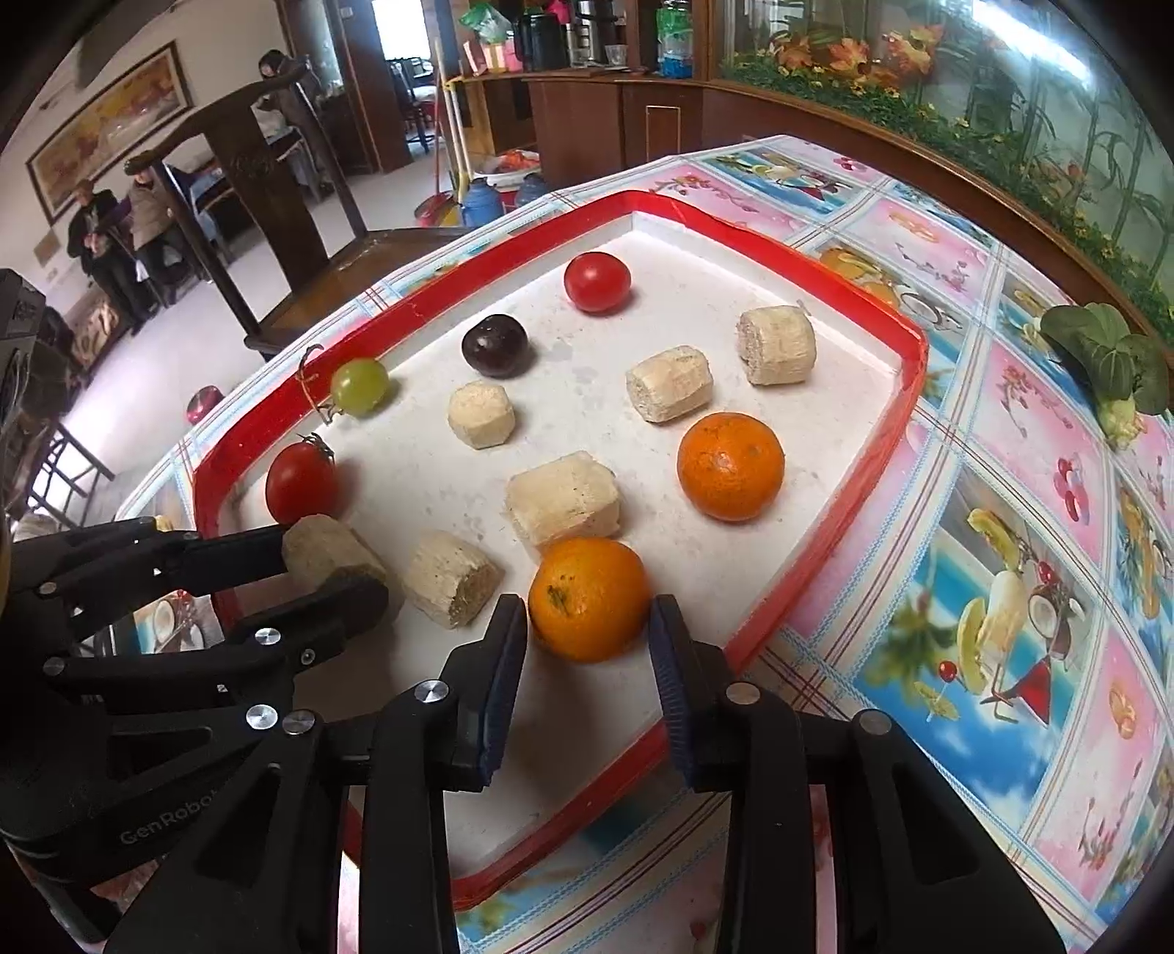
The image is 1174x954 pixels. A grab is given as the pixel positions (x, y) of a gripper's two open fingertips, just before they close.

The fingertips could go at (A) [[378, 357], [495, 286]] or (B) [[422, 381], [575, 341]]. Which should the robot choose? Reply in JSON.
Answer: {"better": "B", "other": "misses"}

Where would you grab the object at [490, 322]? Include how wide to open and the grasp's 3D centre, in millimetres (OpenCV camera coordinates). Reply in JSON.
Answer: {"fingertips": [[423, 387], [569, 331]], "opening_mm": 70, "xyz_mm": [-38, -58, 189]}

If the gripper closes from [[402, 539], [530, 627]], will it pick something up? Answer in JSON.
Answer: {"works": true}

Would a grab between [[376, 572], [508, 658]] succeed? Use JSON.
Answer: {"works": false, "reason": "blocked"}

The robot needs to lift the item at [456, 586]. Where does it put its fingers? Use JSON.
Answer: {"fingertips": [[406, 558], [511, 622]]}

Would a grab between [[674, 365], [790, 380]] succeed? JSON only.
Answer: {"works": false, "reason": "misses"}

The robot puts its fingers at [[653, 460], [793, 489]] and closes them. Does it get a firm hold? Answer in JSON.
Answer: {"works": true}

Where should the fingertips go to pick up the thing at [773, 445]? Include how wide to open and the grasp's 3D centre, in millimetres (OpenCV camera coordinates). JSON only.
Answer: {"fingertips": [[647, 453], [798, 517]], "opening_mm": 58, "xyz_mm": [48, -2, 149]}

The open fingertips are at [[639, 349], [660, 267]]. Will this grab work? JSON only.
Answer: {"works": false, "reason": "misses"}

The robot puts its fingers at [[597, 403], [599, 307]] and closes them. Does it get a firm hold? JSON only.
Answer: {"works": false, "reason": "finger_hits_object"}

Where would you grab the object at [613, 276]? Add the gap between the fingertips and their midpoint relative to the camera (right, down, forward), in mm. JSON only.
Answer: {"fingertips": [[521, 299], [677, 295]], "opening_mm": 77, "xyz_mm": [8, -95, 206]}

